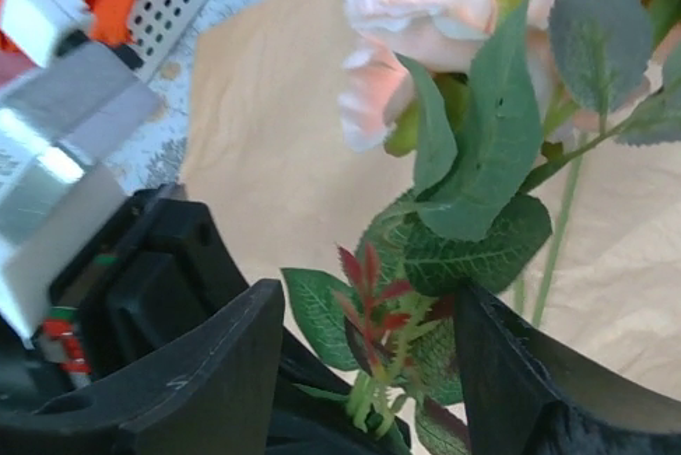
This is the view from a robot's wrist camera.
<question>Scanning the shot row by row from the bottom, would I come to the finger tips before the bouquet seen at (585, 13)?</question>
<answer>Yes.</answer>
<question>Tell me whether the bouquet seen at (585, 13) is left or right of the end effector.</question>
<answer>My answer: right.</answer>
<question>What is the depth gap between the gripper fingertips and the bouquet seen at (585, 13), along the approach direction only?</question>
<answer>Estimated 1.8 cm.</answer>
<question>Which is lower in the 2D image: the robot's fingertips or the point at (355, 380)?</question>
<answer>The point at (355, 380) is lower in the 2D image.</answer>
